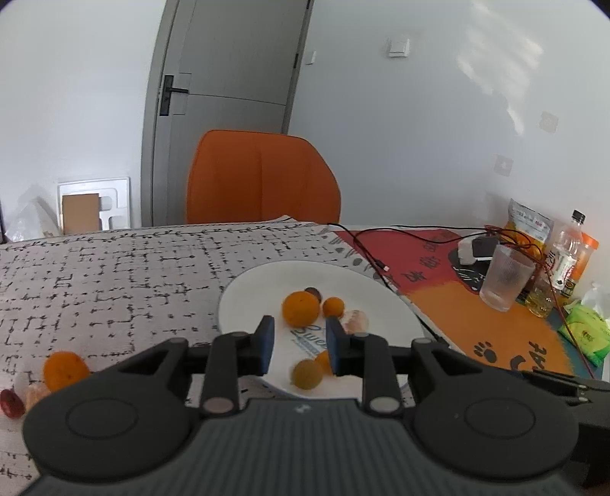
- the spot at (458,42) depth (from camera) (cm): 65.2
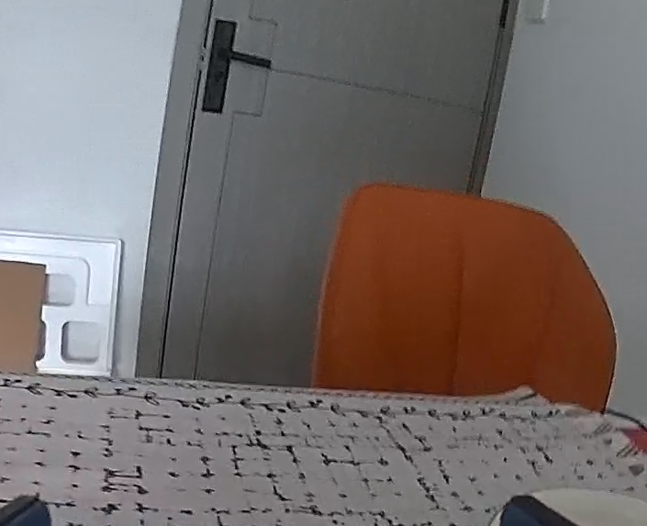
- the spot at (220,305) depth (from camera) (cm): 183.4
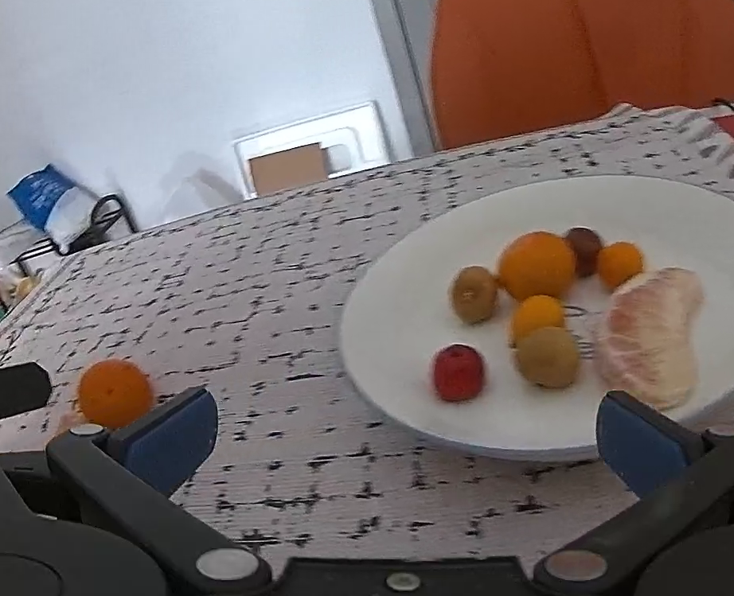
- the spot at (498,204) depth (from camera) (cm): 33.7
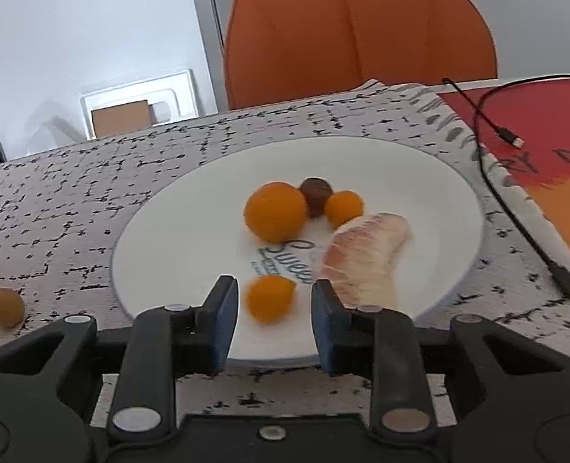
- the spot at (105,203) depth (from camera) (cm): 38.1
